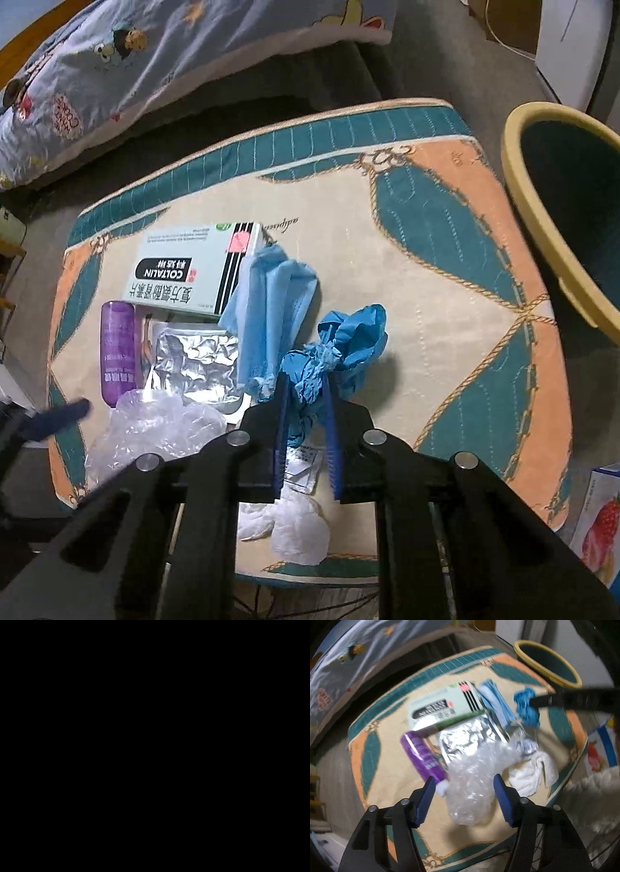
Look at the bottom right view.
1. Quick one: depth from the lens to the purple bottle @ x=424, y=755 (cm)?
15.5 cm.
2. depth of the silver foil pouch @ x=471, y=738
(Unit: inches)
7.0 in.
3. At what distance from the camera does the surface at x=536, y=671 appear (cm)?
22.5 cm.
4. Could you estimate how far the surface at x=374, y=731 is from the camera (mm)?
206 mm.
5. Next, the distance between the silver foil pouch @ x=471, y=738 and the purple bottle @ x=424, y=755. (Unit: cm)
7.3 cm.
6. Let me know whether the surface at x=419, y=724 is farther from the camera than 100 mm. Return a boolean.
True
